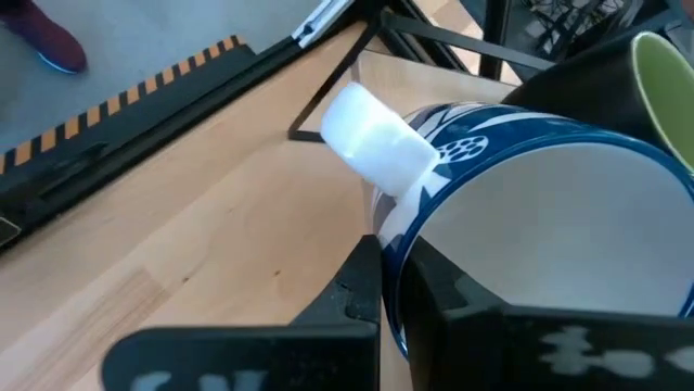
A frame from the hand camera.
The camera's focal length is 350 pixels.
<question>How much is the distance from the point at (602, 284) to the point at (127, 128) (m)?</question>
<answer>0.333 m</answer>
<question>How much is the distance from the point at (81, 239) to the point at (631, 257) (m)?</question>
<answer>0.329 m</answer>
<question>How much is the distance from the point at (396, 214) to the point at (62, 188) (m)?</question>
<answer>0.283 m</answer>
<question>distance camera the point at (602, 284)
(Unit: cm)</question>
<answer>11.6 cm</answer>
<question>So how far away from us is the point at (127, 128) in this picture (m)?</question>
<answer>0.293 m</answer>
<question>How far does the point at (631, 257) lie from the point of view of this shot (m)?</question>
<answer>0.110 m</answer>
